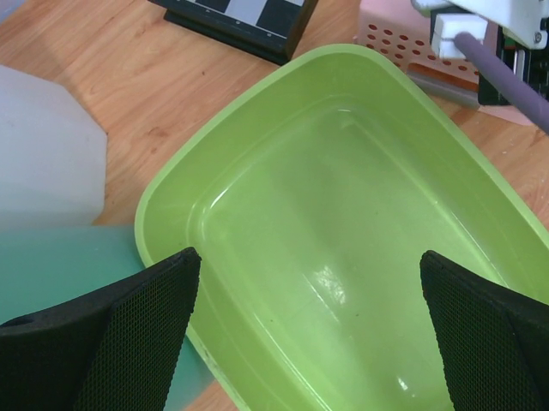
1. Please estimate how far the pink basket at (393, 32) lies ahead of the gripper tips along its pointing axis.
24 centimetres
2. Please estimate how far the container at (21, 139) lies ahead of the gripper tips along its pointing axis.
16 centimetres
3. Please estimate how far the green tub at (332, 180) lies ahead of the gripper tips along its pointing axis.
19 centimetres
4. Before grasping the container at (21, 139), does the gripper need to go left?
yes
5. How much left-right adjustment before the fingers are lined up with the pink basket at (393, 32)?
7 centimetres right
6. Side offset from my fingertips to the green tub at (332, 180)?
2 centimetres right
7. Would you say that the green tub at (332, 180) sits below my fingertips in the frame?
no
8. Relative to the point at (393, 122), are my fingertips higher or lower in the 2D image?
lower
